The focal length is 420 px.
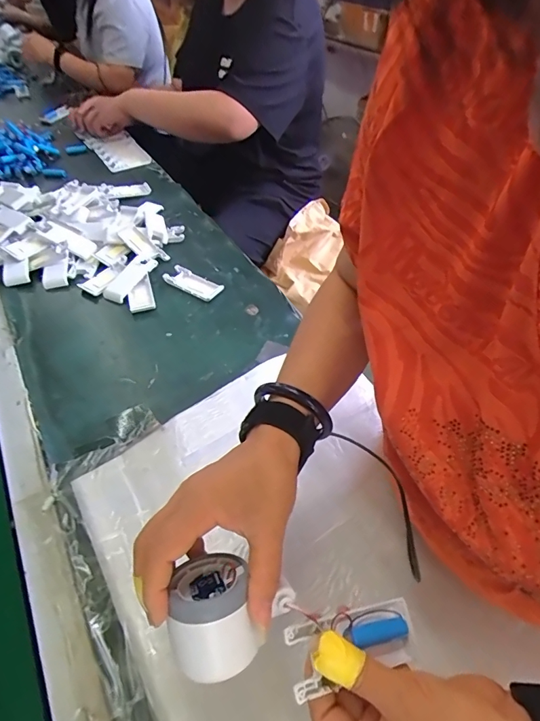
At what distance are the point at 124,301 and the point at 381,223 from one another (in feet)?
1.780

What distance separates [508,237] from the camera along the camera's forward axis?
0.200 meters

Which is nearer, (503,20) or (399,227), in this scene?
(503,20)

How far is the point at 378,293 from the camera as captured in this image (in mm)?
270

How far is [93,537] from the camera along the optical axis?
42.9 centimetres

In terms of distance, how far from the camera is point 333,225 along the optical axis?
135.9 centimetres

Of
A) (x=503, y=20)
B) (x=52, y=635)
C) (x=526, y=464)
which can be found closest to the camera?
(x=503, y=20)

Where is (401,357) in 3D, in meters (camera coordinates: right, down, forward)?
(0.084, -0.002, 0.270)

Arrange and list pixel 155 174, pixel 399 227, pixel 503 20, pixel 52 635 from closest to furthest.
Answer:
1. pixel 503 20
2. pixel 399 227
3. pixel 52 635
4. pixel 155 174

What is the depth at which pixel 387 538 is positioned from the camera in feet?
1.403

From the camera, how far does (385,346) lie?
0.898 ft

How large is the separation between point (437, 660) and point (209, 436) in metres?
0.310

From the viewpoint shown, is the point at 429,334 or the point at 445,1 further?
the point at 429,334

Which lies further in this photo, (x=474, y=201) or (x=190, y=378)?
(x=190, y=378)

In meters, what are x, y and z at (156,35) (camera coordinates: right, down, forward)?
(-0.385, -1.100, 1.434)

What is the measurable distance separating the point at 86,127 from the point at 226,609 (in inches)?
48.42

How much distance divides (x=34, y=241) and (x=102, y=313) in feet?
0.696

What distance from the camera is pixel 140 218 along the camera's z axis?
0.830 meters

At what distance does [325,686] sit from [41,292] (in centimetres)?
68.3

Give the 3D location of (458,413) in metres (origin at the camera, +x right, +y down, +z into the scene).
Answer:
(0.113, 0.031, 0.252)

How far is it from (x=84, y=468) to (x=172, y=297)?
1.041ft

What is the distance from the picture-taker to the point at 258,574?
269mm

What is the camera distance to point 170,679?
0.350m
